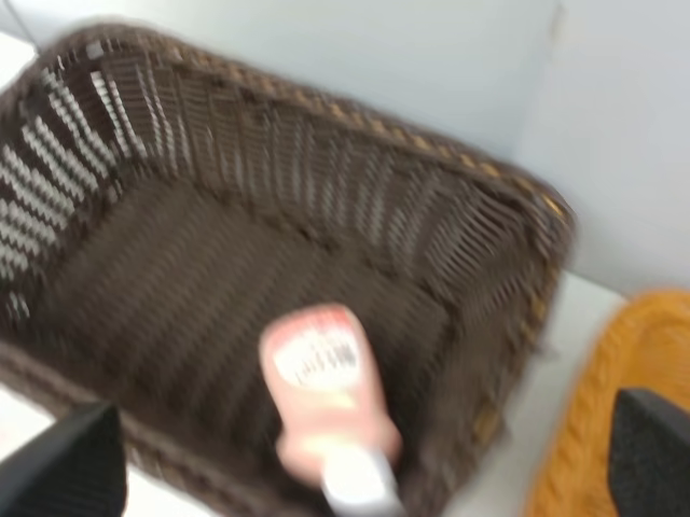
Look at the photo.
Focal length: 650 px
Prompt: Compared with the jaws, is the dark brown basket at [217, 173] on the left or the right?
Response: Left.

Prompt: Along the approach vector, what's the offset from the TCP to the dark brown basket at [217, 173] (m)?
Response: 0.306 m.

